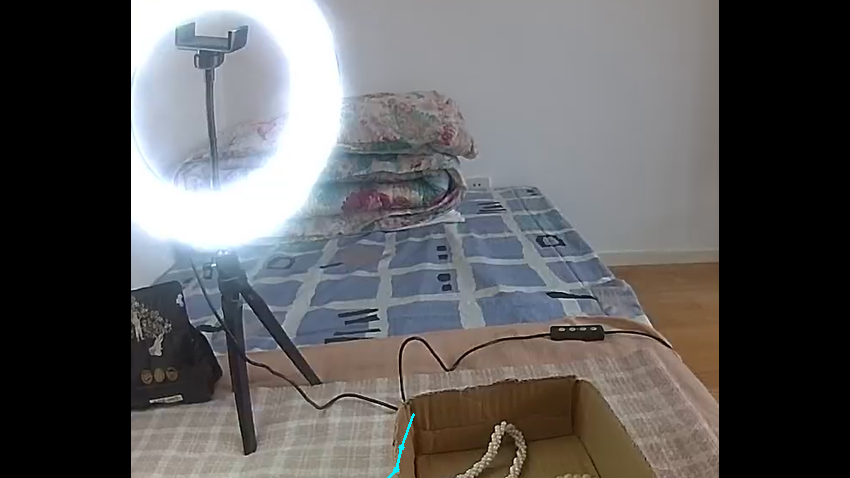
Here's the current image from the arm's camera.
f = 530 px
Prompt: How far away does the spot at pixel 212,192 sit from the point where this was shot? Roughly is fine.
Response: 0.48 m or so.

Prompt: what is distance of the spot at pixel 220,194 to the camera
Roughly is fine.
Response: I'd say 0.48 m.

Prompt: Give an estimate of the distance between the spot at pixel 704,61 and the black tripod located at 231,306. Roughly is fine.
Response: About 1.71 m apart.

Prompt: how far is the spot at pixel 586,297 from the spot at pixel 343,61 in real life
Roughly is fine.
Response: About 1.19 m.

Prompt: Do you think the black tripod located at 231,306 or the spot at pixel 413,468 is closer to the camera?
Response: The spot at pixel 413,468 is nearer the lens.

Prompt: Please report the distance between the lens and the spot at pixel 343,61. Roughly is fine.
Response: Maybe 1.63 m.

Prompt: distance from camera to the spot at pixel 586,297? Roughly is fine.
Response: About 0.80 m from the camera.

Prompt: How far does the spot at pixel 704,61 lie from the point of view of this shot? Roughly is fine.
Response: Looks like 1.58 m.

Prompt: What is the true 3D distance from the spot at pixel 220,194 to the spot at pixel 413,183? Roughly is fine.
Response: Looks like 0.80 m.

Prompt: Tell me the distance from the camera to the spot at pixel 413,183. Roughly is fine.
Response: Depth: 1.26 m.

